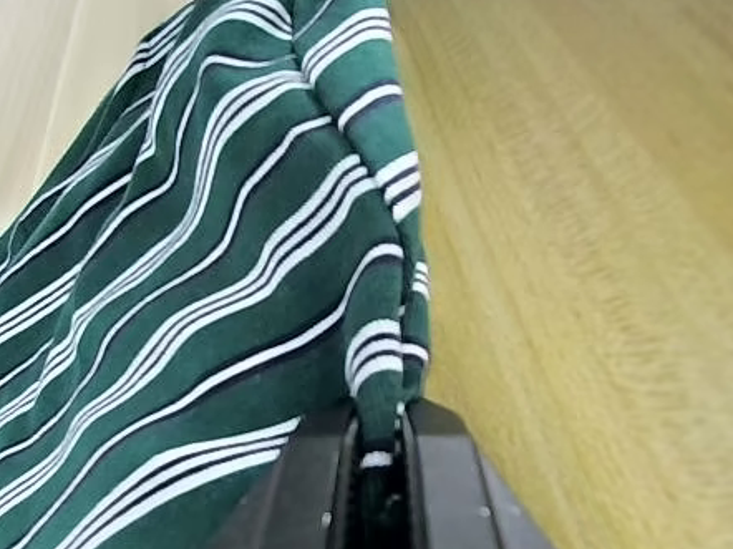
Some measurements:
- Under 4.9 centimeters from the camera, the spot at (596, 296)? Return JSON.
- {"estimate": false}
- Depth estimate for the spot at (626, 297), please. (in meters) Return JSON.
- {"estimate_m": 0.104}
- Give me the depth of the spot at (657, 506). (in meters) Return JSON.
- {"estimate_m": 0.082}
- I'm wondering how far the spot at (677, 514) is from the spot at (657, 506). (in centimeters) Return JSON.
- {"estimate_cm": 0.3}
